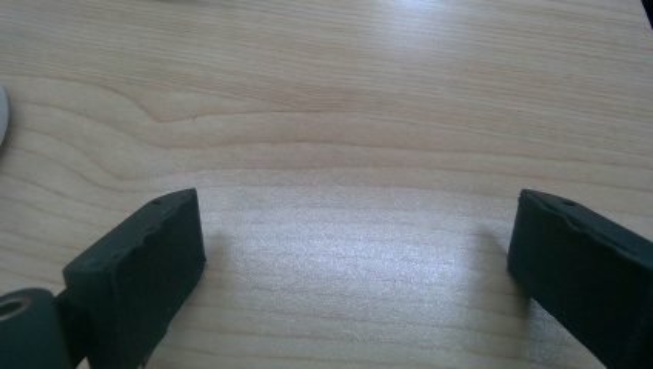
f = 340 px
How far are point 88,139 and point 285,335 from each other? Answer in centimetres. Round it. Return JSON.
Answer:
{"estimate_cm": 10}
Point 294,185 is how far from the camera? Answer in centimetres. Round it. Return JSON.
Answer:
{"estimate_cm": 11}
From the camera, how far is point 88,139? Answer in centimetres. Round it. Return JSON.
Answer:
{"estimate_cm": 12}
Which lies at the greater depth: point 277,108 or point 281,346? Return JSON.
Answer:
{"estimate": "point 277,108"}
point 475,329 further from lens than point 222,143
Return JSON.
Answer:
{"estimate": false}
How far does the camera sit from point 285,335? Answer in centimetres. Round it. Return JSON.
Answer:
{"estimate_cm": 9}
